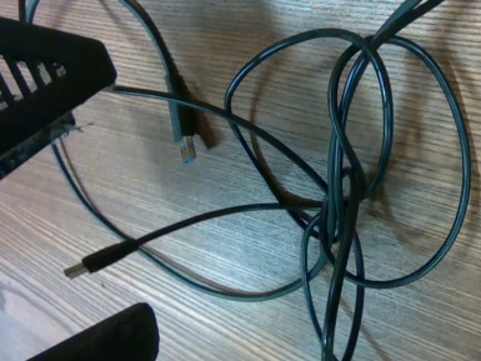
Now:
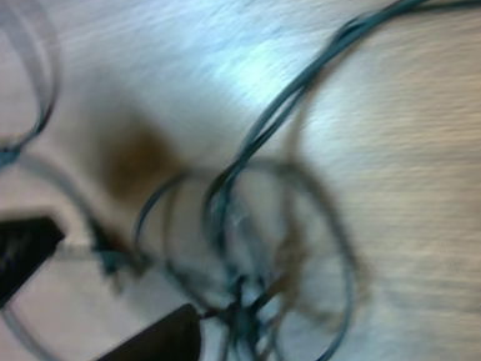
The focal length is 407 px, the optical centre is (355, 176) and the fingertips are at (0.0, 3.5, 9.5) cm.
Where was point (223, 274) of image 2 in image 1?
[311, 162]
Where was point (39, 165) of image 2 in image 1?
[123, 2]
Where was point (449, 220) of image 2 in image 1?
out of view
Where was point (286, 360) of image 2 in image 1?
[364, 269]
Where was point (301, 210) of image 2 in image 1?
[430, 108]
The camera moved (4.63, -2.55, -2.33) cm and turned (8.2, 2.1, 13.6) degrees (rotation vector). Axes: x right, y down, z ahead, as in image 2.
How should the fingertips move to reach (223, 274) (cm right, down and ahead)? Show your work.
Match in image 1: (311, 162)
Lens distortion: small
With the camera's turn undone = (311, 162) rotated by (-8.2, -2.1, -13.6) degrees = (300, 233)
Disparity in x = 300 - 223 = 77 px
Pixels from centre = 300 - 355 = -55 px
Depth = (focal length * move right - pixels from centre * move ahead) / disparity = (407 * 4.63 - (-55) * (-2.33)) / 77 = (1884.41 - 128.15) / 77 = 1756.26 / 77 = 22.8 cm
Right of the camera = (x - centre x) * depth / focal length = (223 - 355) * 22.8 / 407 = -7.4 cm
Down from the camera = (y - centre y) * depth / focal length = (274 - 176) * 22.8 / 407 = 5.5 cm
Offset = (right, down, depth) - fingertips = (-7.4, 5.5, 22.8) - (0.0, 3.5, 9.5) = (-7.4, 2.0, 13.3) cm
Between the fingers? no
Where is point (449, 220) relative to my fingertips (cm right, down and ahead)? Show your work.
Match in image 1: out of view, so can't triangulate
Depth by eye ≈ 17.2 cm
Right of the camera = (x - centre x) * depth / focal length = (449 - 355) * 17.2 / 407 = 4.0 cm
Down from the camera = (y - centre y) * depth / focal length = (220 - 176) * 17.2 / 407 = 1.9 cm
Offset = (right, down, depth) - fingertips = (4.0, 1.9, 17.2) - (0.0, 3.5, 9.5) = (4.0, -1.6, 7.7) cm
Between the fingers? no
